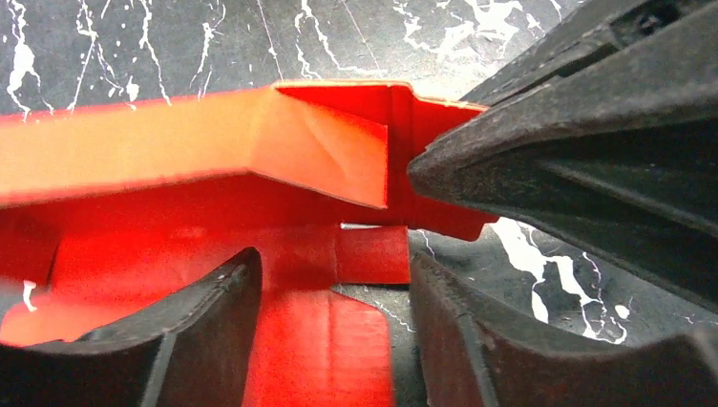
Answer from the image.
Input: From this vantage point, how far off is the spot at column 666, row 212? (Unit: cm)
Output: 6.8 cm
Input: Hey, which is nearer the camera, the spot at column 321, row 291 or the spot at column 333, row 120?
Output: the spot at column 333, row 120
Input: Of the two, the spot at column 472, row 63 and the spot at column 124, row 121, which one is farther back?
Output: the spot at column 472, row 63
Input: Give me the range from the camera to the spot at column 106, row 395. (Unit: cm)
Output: 5.0 cm
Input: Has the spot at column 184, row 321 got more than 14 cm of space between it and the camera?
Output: no
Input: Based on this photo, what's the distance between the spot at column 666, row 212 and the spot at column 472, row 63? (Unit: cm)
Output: 12.7 cm
